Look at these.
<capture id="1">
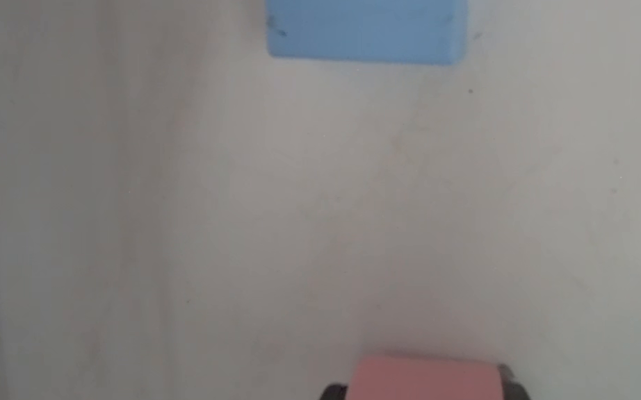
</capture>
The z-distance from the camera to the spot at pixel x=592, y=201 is 8 centimeters.
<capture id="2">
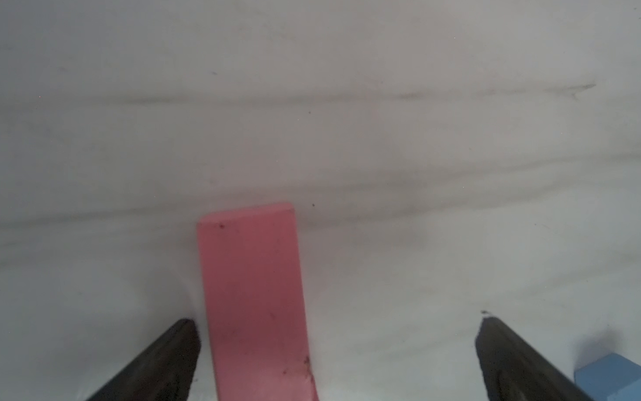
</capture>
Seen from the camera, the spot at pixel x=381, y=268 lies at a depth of 12 centimeters.
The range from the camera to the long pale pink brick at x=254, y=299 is 9 centimeters.
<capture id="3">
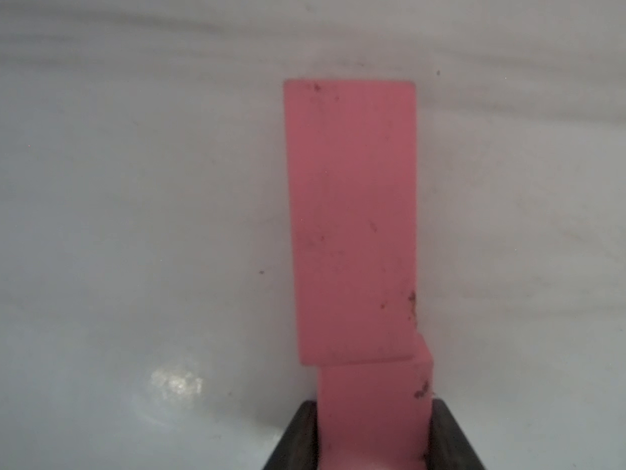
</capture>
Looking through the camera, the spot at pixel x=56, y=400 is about 10 centimeters away.
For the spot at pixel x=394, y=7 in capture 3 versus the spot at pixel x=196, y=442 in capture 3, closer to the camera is the spot at pixel x=394, y=7 in capture 3.
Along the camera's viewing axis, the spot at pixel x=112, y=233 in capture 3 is 9 centimeters out.
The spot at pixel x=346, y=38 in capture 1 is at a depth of 7 centimeters.
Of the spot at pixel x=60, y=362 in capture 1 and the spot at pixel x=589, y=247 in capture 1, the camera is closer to the spot at pixel x=589, y=247 in capture 1.
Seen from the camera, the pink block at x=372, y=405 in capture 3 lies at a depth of 8 centimeters.
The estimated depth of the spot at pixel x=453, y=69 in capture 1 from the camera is 8 centimeters.
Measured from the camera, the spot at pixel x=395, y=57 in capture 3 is 8 centimeters away.
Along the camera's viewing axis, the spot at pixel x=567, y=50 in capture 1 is 7 centimeters out.
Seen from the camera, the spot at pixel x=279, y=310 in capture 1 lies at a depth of 11 centimeters.
